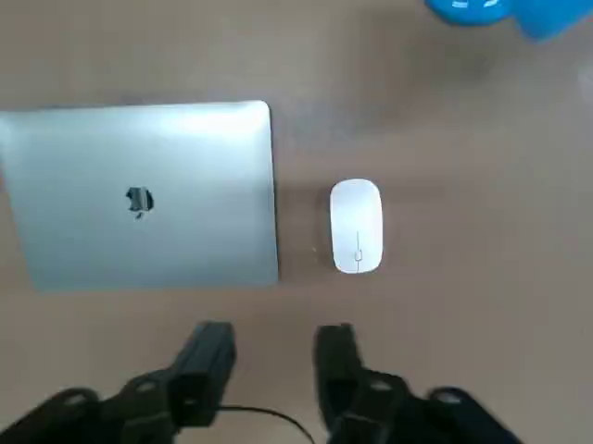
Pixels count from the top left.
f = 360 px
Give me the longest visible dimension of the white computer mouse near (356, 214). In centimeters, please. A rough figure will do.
11 cm
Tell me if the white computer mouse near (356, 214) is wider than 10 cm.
no
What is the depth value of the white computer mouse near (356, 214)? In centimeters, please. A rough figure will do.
40 cm
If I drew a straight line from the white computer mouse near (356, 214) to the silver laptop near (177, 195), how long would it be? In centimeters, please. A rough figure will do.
20 cm
